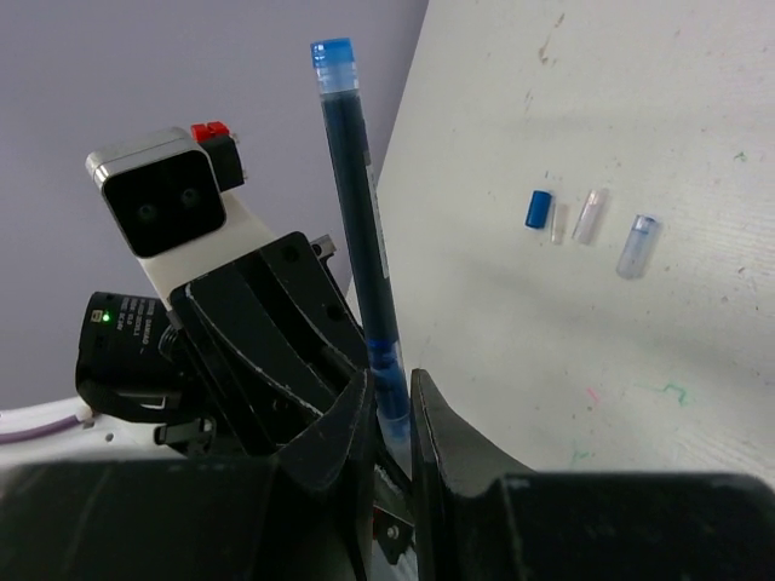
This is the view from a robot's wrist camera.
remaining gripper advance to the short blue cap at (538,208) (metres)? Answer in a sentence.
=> Projected onto the approach axis, the distance from the fingertips to the short blue cap at (538,208) comes to 0.236 metres.
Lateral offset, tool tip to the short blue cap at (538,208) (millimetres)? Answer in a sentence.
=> To line the gripper up with the short blue cap at (538,208), it needs to move 121 millimetres to the right.
